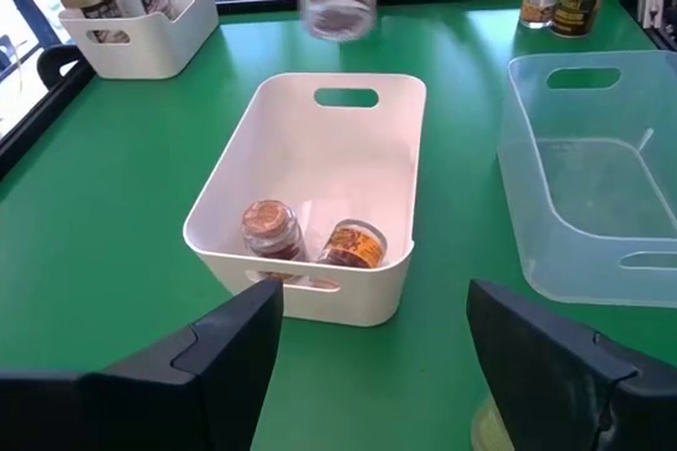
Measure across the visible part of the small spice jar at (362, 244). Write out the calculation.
True size: about 4.0 cm
Edges: (328, 240), (387, 247)
Size in the image = sqrt((387 - 328)^2 + (247 - 240)^2) = 59 px
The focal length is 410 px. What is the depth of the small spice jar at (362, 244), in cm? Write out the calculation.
Distance from the camera = focal length * true size / size in the image = 410 * 4.0 / 59 = 27.8 cm
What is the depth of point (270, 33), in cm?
59.0
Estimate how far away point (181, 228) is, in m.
0.358
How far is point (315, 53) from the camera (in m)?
0.539
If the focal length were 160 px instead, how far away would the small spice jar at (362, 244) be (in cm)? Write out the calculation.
Distance from the camera = focal length * true size / size in the image = 160 * 4.0 / 59 = 10.8 cm
